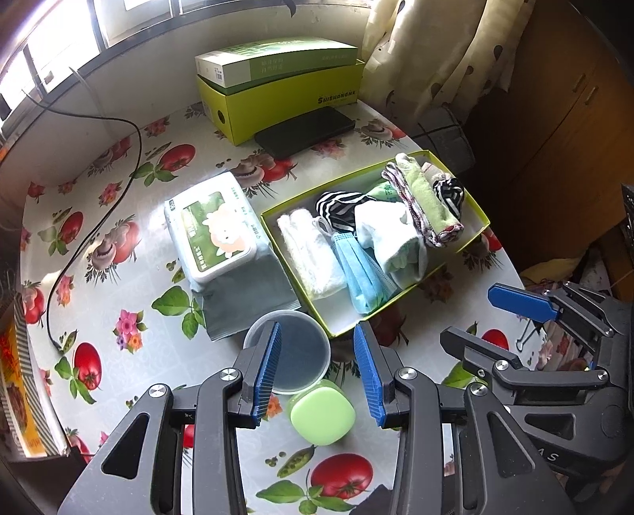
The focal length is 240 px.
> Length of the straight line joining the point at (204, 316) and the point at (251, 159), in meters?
~0.244 meters
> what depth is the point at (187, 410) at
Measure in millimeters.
~64 millimeters
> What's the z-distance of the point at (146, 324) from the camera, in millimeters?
~236 millimeters
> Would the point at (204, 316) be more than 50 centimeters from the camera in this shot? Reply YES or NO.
NO
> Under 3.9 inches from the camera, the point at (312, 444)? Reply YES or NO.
NO
